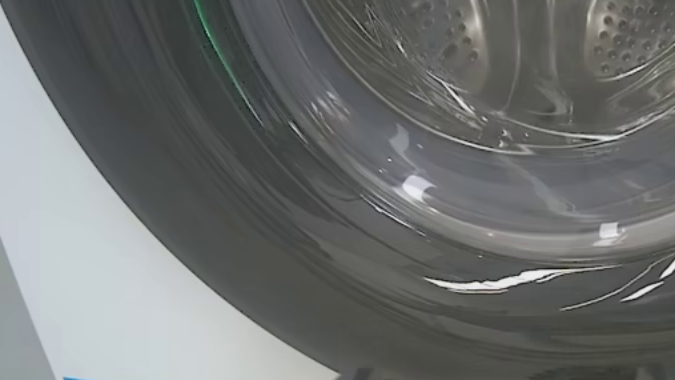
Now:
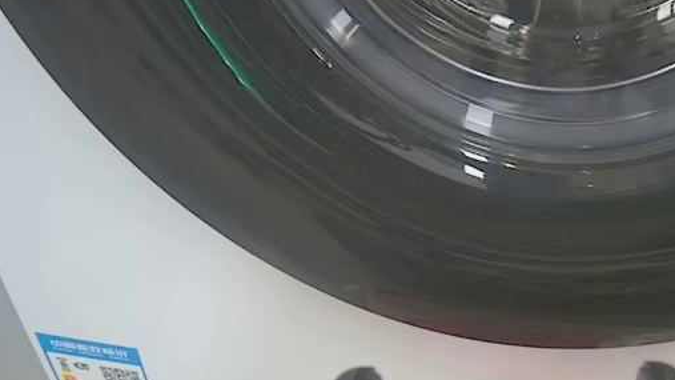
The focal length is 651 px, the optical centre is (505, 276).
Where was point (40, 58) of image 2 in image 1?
[89, 139]
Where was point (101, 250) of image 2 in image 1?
[128, 300]
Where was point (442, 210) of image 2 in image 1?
[431, 260]
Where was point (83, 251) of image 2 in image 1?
[111, 302]
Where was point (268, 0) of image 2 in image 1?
[281, 88]
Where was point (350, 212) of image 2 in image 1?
[352, 264]
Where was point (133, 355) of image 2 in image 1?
out of view
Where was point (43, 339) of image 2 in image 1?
out of view
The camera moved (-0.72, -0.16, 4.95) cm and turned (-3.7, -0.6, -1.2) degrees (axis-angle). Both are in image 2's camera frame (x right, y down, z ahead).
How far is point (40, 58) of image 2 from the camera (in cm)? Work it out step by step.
Match in image 1: (89, 139)
Lens distortion: too large to triangulate
Estimated depth ≈ 26.9 cm
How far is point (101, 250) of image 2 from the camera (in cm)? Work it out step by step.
Match in image 1: (128, 300)
Lens distortion: small
Without the rotation = (128, 300) rotated by (3.7, 0.6, 1.2) degrees = (137, 250)
Disparity in x = 137 − 101 = 36 px
Pixels from centre = 137 − 505 = -368 px
Depth = (focal length × move right − pixels from centre × move ahead) ÷ disparity = (651 × (-0.72) − (-368) × 4.95) ÷ 36 = (-468.72 − (-1821.6)) ÷ 36 = 1352.88 ÷ 36 = 37.6 cm
